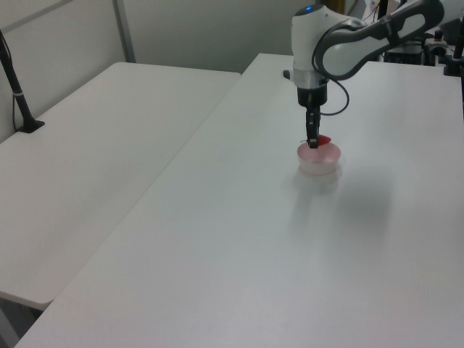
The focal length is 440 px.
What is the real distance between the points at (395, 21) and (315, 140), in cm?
37.9
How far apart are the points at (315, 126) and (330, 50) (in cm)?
23.2
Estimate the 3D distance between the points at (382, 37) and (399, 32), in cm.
3.3
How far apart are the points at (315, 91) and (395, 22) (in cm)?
26.5
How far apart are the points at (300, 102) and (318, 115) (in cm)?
6.0
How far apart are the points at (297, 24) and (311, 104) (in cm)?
19.9
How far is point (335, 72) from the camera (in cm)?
93.8
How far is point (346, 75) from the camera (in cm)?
94.0
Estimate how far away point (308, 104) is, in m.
1.104
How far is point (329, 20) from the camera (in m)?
0.990
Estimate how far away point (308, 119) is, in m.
1.135
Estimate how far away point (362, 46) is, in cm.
89.9
